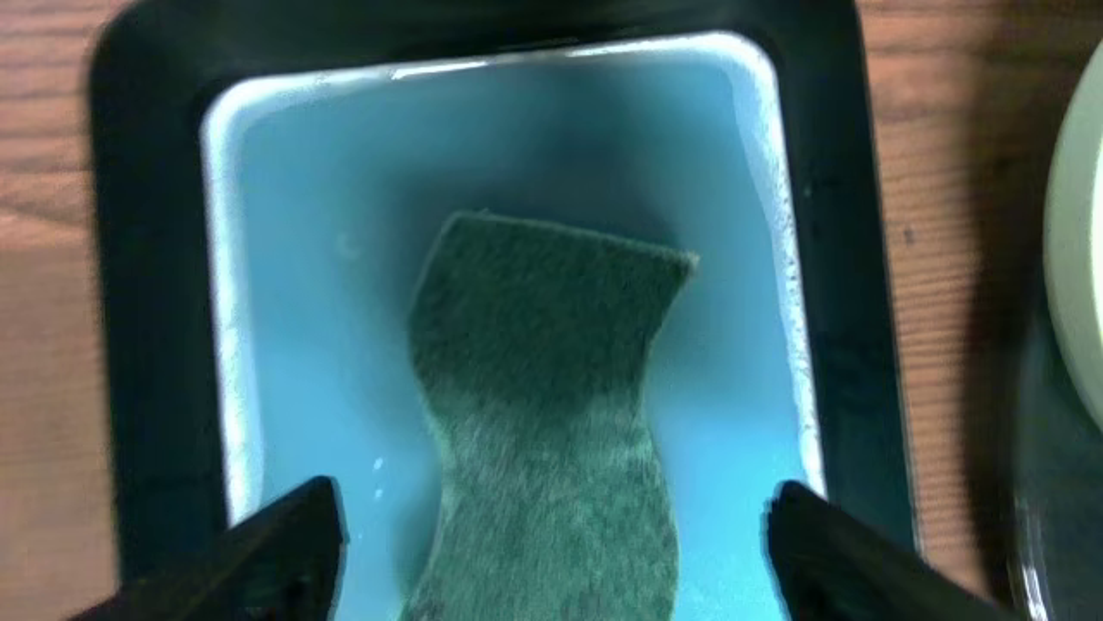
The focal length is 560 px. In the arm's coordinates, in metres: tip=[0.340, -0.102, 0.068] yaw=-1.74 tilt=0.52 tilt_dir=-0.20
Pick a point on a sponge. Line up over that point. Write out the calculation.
Sponge: pixel (543, 397)
Going straight down, the gripper lands at: (546, 441)
Error right in the picture: about -0.001 m
Error up in the picture: about 0.013 m
Picture right, in the arm's axes = (cos(yaw), sin(yaw)) = (cos(-1.74), sin(-1.74)) = (-0.168, -0.986)
Picture up, in the arm's axes = (-sin(yaw), cos(yaw)) = (0.986, -0.168)
Move = error right * picture right + error up * picture up = -0.001 * (-0.168, -0.986) + 0.013 * (0.986, -0.168) = (0.013, -0.001) m
New position = tip + move = (0.340, -0.102) + (0.013, -0.001) = (0.353, -0.103) m
Distance to move = sqrt(0.013^2 + (-0.001)^2) = 0.013 m
Lined up already (within 0.02 m)? 0.013 < 0.02, so yes
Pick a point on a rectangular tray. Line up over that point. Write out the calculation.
Rectangular tray: pixel (311, 259)
Going straight down, the gripper lands at: (546, 441)
Error right in the picture: about -0.074 m
Error up in the picture: about 0.054 m
Picture right, in the arm's axes = (cos(yaw), sin(yaw)) = (cos(-1.74), sin(-1.74)) = (-0.168, -0.986)
Picture up, in the arm's axes = (-sin(yaw), cos(yaw)) = (0.986, -0.168)
Move = error right * picture right + error up * picture up = -0.074 * (-0.168, -0.986) + 0.054 * (0.986, -0.168) = (0.066, 0.064) m
New position = tip + move = (0.340, -0.102) + (0.066, 0.064) = (0.406, -0.038) m
Distance to move = sqrt(0.066^2 + 0.064^2) = 0.092 m
Lined up already (within 0.02 m)? 0.092 >= 0.02, so no
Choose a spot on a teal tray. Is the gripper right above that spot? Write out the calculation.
Teal tray: pixel (295, 311)
Going straight down, the gripper lands at: (546, 441)
Error right in the picture: about -0.079 m
Error up in the picture: about 0.038 m
Picture right, in the arm's axes = (cos(yaw), sin(yaw)) = (cos(-1.74), sin(-1.74)) = (-0.168, -0.986)
Picture up, in the arm's axes = (-sin(yaw), cos(yaw)) = (0.986, -0.168)
Move = error right * picture right + error up * picture up = -0.079 * (-0.168, -0.986) + 0.038 * (0.986, -0.168) = (0.051, 0.072) m
New position = tip + move = (0.340, -0.102) + (0.051, 0.072) = (0.391, -0.030) m
Distance to move = sqrt(0.051^2 + 0.072^2) = 0.088 m
Lined up (within 0.02 m)? 0.088 >= 0.02, so no
